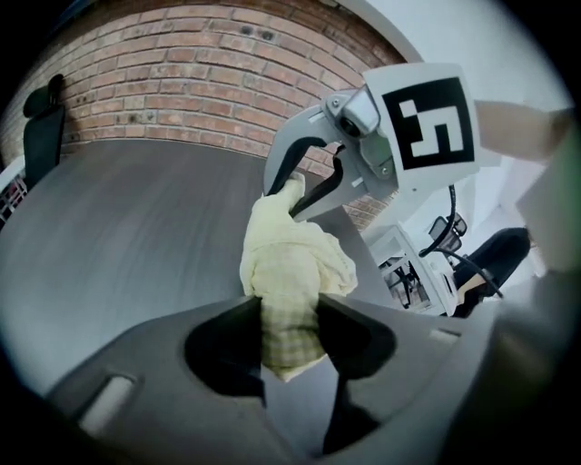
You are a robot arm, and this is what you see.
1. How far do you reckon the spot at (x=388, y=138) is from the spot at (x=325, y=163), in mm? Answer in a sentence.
A straight line from the spot at (x=388, y=138) to the spot at (x=325, y=163) would be 607 mm long.
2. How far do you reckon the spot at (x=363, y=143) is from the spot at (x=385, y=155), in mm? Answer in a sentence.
A straight line from the spot at (x=363, y=143) to the spot at (x=385, y=155) would be 21 mm long.
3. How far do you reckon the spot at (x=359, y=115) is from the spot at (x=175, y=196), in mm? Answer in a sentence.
A straight line from the spot at (x=359, y=115) to the spot at (x=175, y=196) would be 335 mm long.
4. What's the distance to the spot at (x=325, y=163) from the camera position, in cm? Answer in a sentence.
From where the picture was taken, the spot at (x=325, y=163) is about 60.7 cm away.
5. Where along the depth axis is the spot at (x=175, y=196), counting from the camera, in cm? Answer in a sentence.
The camera sees the spot at (x=175, y=196) at a depth of 23.9 cm.
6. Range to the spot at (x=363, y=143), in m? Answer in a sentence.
In camera coordinates, the spot at (x=363, y=143) has a depth of 0.090 m.
